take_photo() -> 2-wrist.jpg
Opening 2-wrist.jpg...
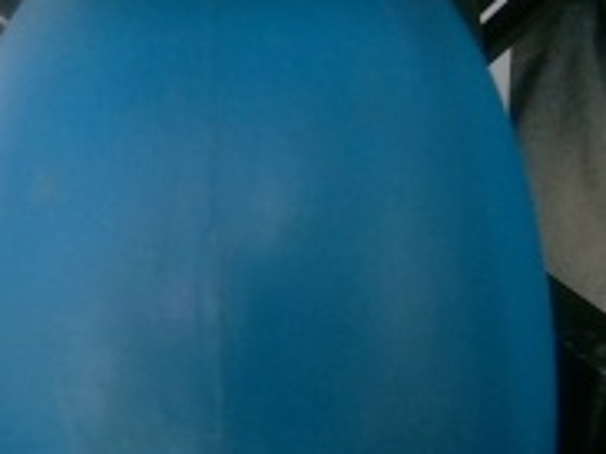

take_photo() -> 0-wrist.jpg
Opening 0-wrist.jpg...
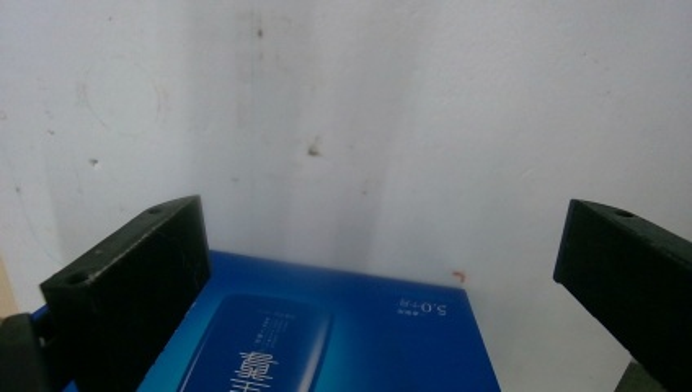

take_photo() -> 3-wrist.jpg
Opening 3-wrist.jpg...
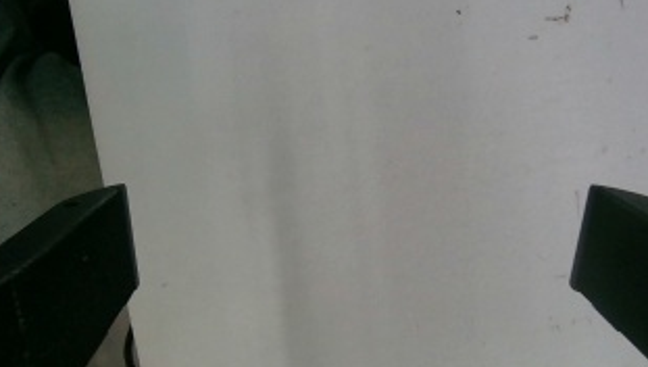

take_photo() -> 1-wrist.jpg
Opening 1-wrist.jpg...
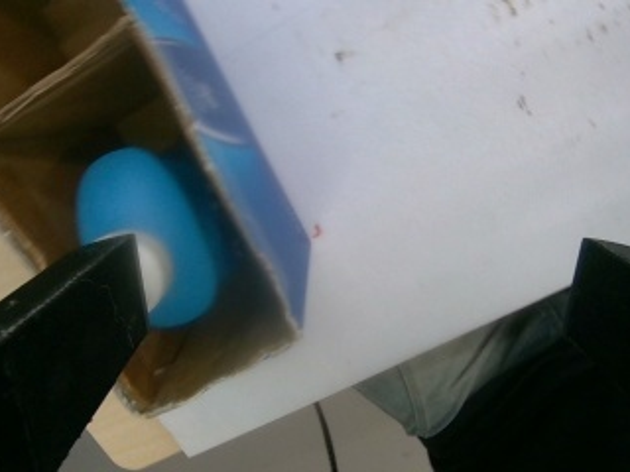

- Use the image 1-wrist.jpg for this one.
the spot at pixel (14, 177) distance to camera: 20.0 cm
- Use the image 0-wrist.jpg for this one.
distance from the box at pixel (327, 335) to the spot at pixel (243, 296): 5.9 cm
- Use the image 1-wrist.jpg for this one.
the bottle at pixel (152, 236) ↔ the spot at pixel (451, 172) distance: 24.6 cm
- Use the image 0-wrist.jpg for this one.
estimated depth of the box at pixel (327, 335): 19.7 cm
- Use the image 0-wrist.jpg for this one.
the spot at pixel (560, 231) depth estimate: 23.6 cm
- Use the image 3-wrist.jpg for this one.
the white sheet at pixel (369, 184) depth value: 22.9 cm
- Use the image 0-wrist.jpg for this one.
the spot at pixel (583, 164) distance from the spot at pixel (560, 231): 4.7 cm
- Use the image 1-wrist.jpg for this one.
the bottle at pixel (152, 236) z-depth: 18.1 cm
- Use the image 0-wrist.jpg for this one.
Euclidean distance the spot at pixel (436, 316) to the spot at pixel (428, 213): 6.6 cm
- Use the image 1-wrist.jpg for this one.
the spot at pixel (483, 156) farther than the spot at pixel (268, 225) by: 10.8 cm
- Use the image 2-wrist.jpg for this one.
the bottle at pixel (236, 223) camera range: 6.5 cm
